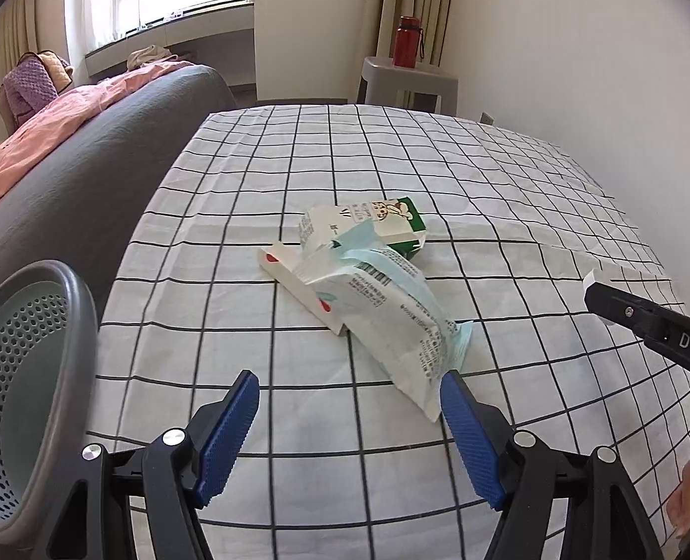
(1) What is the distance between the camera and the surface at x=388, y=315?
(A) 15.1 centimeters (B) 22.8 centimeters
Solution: A
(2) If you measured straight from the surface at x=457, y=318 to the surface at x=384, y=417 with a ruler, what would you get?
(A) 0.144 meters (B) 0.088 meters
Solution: B
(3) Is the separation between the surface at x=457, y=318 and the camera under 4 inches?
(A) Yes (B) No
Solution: B
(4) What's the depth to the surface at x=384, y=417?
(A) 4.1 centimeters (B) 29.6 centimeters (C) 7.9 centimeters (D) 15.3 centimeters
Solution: D
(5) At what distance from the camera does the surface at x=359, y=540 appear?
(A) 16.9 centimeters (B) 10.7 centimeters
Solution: B
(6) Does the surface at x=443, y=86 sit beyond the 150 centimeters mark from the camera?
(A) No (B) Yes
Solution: A
